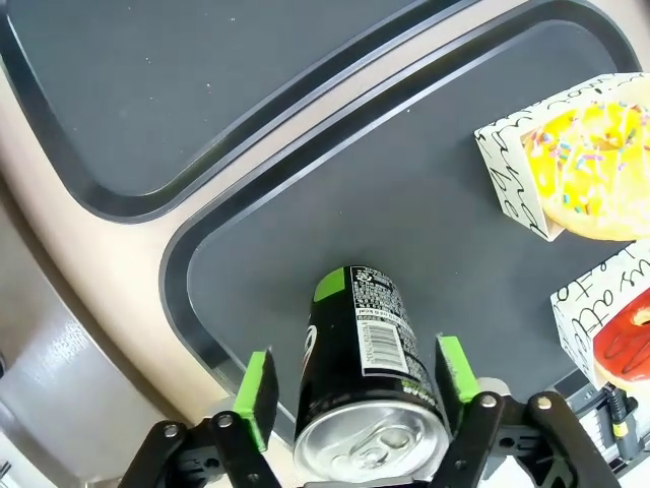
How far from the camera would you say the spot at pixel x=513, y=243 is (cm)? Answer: It's about 20.4 cm away.
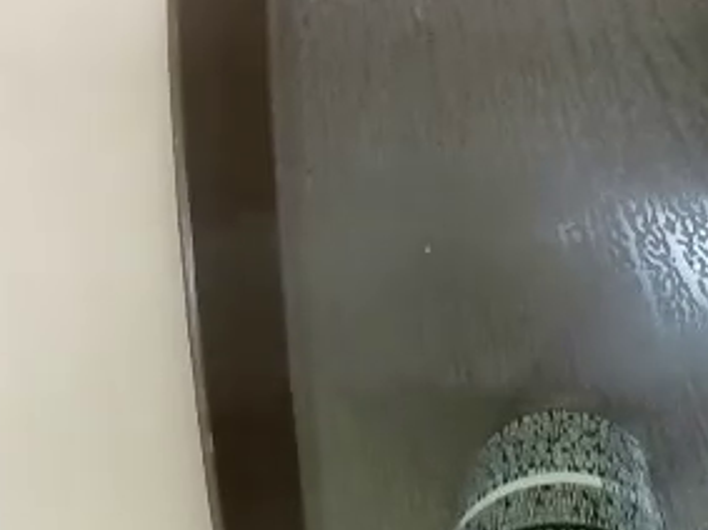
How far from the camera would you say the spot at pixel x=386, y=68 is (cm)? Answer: It's about 23.6 cm away.
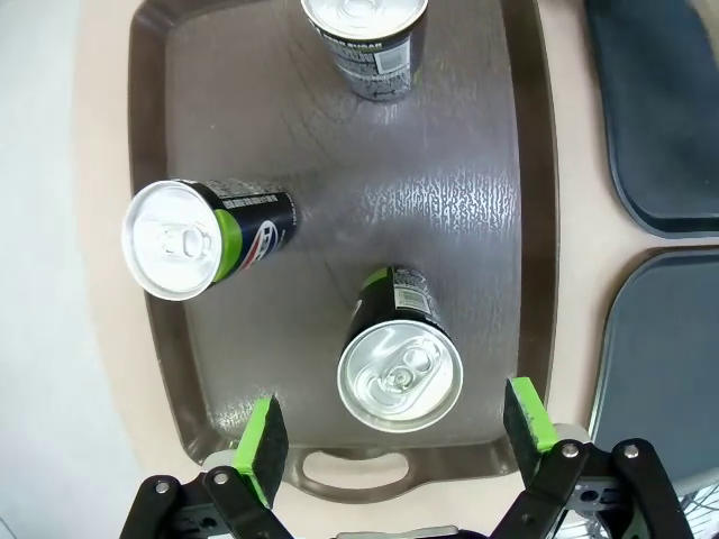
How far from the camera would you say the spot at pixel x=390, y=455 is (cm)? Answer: It's about 30.9 cm away.
